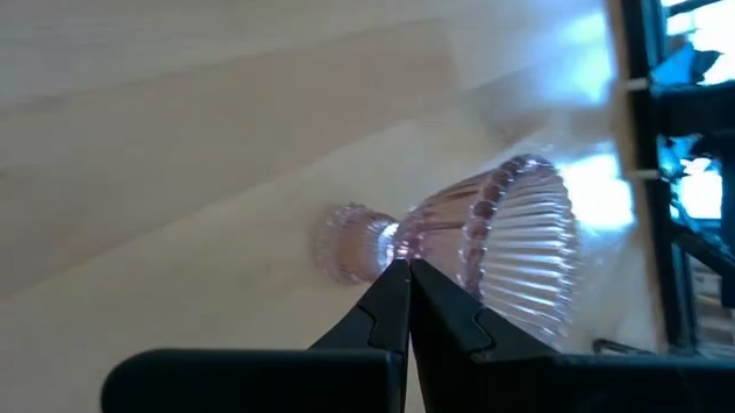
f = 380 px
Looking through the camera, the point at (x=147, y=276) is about 13 centimetres away.
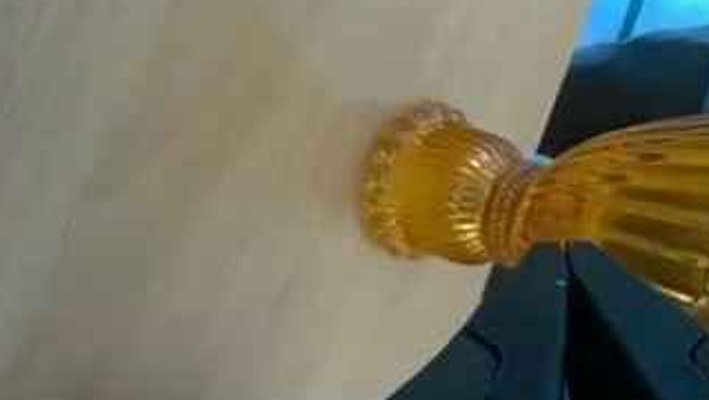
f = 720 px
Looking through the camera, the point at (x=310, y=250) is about 16 centimetres away.
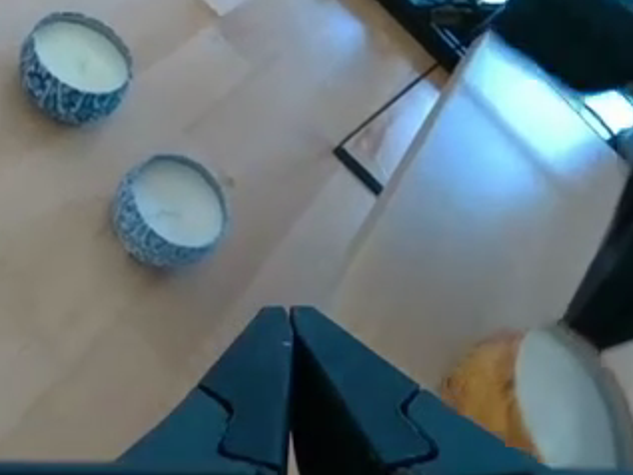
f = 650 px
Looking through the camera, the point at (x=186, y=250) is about 33 centimetres away.
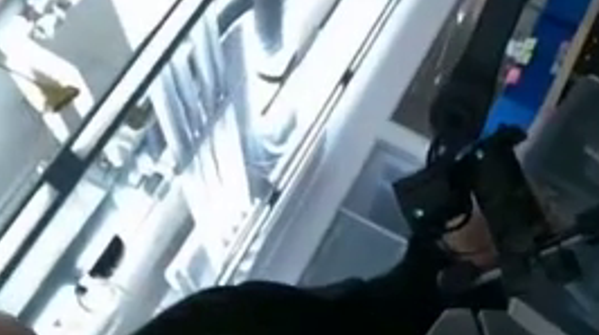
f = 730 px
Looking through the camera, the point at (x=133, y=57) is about 321 centimetres away.
